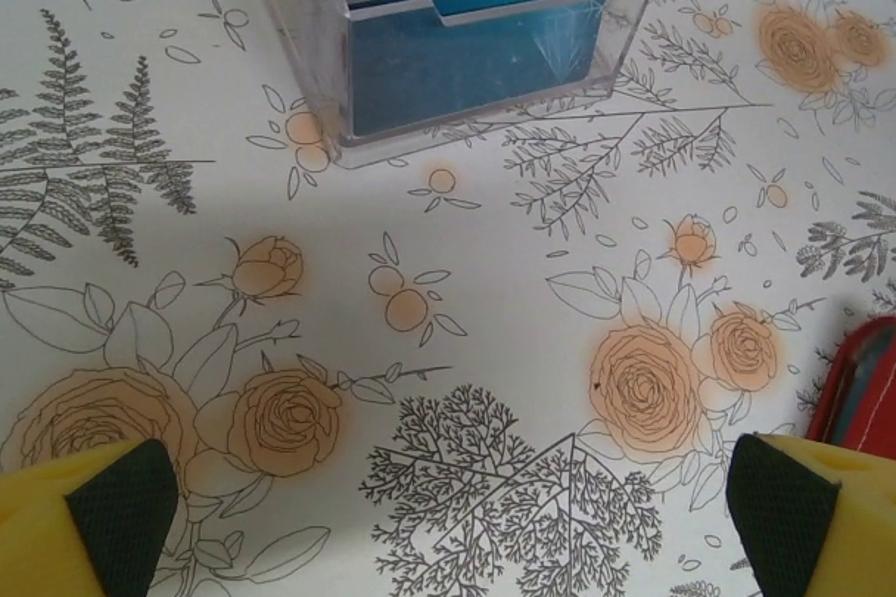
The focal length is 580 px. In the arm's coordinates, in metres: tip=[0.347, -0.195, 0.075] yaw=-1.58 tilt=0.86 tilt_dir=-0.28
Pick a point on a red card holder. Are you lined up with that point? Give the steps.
Red card holder: at (856, 416)
Spot straight below the gripper: (379, 467)
Gap right in the image: about 0.153 m
Gap up in the image: about 0.013 m
Image right, in the arm's axes = (cos(yaw), sin(yaw)) = (cos(-1.58), sin(-1.58)) = (-0.009, -1.000)
Image up, in the arm's axes = (-sin(yaw), cos(yaw)) = (1.000, -0.009)
Move = gap right * image right + gap up * image up = 0.153 * (-0.009, -1.000) + 0.013 * (1.000, -0.009) = (0.012, -0.153) m
Target = tip + move = (0.347, -0.195) + (0.012, -0.153) = (0.359, -0.348) m
Distance to move = sqrt(0.012^2 + (-0.153)^2) = 0.153 m
Lined up (within 0.02 m)? 0.153 >= 0.02, so no
